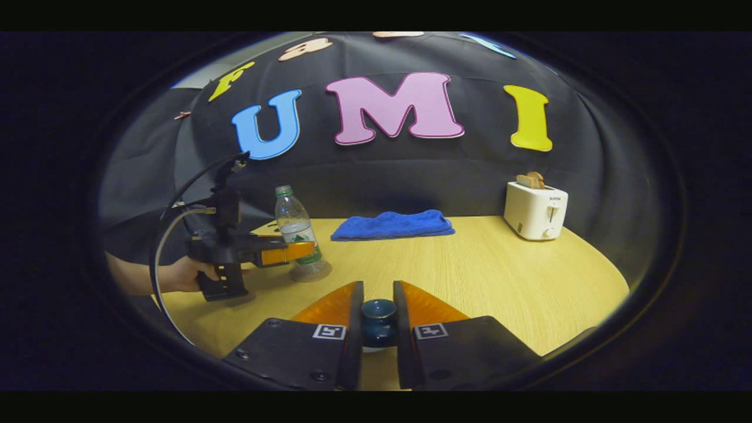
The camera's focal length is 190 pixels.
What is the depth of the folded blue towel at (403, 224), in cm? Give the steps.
Real span ≈ 34.7 cm
Endpoints: (336, 229), (449, 221)
Apparent span = √((449 - 336)² + (229 - 221)²) = 113 px
Depth = focal length · real span / apparent span = 190 · 34.7 / 113 = 58.3 cm
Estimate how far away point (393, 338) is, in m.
0.088
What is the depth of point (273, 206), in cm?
68.4
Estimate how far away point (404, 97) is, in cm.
44.2
